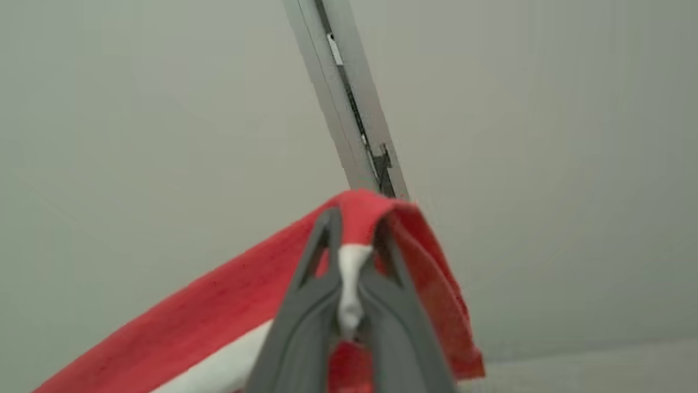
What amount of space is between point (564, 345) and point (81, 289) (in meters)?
0.80

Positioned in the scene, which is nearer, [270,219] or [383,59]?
[383,59]

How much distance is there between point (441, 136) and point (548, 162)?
136 mm

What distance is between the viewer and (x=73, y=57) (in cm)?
61.2

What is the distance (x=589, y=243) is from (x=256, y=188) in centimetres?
46.1

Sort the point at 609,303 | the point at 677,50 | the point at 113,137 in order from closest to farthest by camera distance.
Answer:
1. the point at 677,50
2. the point at 609,303
3. the point at 113,137

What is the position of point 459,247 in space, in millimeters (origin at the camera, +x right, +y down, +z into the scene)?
(154, 70, 600)

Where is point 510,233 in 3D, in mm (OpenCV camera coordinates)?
(216, 48, 576)

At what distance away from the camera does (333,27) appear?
53.8 centimetres

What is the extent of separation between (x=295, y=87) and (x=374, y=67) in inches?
4.26

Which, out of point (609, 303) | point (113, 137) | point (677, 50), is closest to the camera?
point (677, 50)

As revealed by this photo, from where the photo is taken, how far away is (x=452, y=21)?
0.51 m

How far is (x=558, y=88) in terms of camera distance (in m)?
0.51

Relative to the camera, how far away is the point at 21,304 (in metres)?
0.82

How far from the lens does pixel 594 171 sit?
52.5 cm

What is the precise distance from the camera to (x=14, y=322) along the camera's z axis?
84.3 centimetres

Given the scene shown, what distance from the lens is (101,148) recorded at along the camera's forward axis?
65.7 centimetres

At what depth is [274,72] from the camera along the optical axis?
570 mm

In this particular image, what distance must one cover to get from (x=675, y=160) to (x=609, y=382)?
1.113ft

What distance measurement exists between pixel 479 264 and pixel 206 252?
0.42 metres

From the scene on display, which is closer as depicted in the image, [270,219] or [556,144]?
[556,144]

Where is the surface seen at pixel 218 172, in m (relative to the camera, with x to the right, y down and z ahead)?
(-0.191, -0.036, 0.637)
